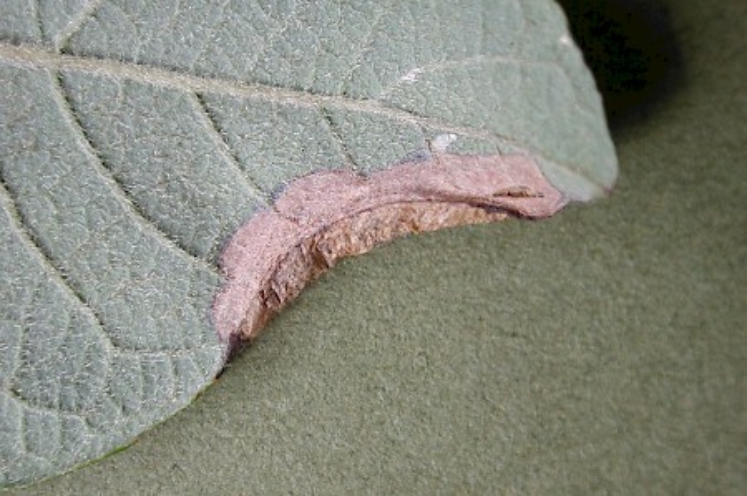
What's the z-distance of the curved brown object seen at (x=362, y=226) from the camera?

~78 millimetres

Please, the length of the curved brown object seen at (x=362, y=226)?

~19 millimetres

